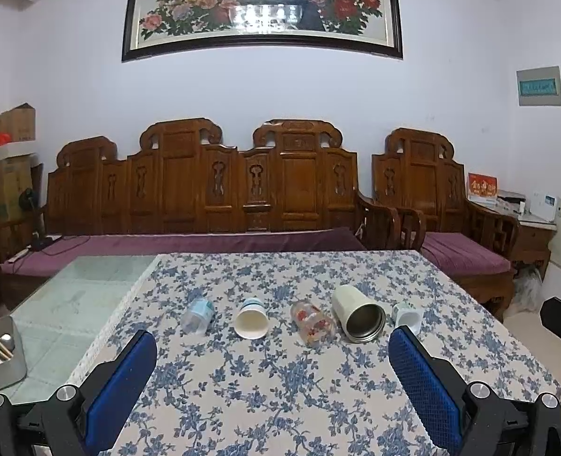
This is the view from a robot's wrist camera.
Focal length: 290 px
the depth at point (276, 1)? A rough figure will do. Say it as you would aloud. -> one thousand four hundred nineteen millimetres
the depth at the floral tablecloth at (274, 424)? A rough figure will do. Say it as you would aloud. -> three hundred fifty-five millimetres
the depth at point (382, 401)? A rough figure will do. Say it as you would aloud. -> three hundred ninety-three millimetres
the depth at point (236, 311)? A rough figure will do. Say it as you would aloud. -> six hundred sixty-four millimetres
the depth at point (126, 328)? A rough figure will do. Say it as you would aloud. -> five hundred sixty-one millimetres
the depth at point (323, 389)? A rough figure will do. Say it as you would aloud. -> four hundred twenty-eight millimetres
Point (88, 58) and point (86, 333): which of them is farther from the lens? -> point (88, 58)
